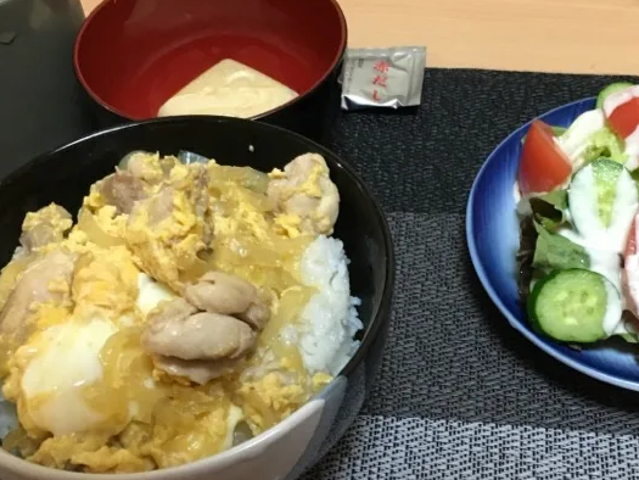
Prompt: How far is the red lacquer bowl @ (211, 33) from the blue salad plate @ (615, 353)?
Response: Approximately 252 mm.

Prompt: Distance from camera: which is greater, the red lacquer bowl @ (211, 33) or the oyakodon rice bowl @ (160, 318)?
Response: The red lacquer bowl.

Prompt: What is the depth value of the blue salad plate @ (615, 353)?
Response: Approximately 456 mm.

